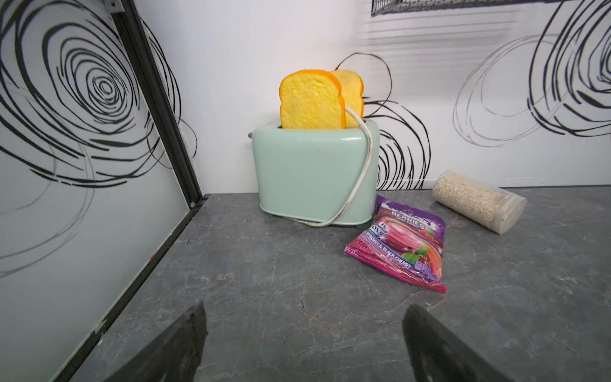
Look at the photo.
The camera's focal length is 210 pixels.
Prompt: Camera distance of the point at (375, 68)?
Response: 0.412 m

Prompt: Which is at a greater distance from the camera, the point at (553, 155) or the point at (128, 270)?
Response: the point at (553, 155)

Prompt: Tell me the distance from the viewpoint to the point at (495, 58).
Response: 0.395 m

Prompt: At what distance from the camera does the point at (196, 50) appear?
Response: 0.411 m

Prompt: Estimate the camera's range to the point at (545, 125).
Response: 0.444 m

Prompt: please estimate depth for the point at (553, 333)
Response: 0.239 m

